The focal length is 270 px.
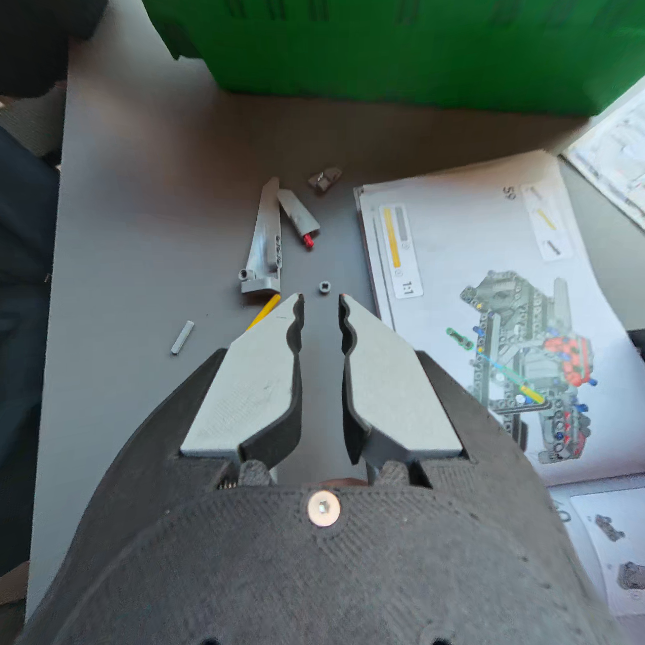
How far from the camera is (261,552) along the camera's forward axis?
44mm

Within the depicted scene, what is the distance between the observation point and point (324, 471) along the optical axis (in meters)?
0.161

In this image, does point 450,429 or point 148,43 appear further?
point 148,43

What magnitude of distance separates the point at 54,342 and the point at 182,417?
194 millimetres

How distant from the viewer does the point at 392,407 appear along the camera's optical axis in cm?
7.4

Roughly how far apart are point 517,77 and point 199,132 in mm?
213

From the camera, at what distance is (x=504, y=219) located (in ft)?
0.558

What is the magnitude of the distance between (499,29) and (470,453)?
20.3 cm

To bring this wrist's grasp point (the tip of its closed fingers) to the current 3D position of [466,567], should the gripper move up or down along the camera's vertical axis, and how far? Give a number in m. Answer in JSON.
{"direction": "down", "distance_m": 0.053}

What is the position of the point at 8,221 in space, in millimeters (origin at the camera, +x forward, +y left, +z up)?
(209, 242, 78)

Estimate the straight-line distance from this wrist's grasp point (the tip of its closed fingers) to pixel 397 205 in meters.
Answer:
0.082

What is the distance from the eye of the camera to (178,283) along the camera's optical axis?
18.9 cm

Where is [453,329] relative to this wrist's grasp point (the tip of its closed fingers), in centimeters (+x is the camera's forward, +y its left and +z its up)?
(0.5, -7.7, -1.8)

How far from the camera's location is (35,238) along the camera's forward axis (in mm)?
223

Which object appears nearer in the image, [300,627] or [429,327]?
[300,627]

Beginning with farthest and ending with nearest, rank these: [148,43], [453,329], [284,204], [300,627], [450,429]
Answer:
[148,43] > [284,204] > [453,329] > [450,429] > [300,627]

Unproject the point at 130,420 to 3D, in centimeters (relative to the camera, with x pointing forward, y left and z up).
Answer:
(17.7, 12.6, -6.4)

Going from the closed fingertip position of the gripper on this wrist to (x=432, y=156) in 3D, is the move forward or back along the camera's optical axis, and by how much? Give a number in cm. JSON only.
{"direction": "forward", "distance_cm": 3.2}

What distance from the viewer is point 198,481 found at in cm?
5.7

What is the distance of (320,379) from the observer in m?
0.169

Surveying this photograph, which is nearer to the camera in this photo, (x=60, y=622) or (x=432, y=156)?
(x=60, y=622)

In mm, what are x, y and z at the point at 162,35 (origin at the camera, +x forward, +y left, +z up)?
(169, 100, 180)

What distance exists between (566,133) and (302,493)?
260 mm

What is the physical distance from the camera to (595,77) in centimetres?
15.2

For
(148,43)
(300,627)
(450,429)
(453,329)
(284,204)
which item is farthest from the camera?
(148,43)

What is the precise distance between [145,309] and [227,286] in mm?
60

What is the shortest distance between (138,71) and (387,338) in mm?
297
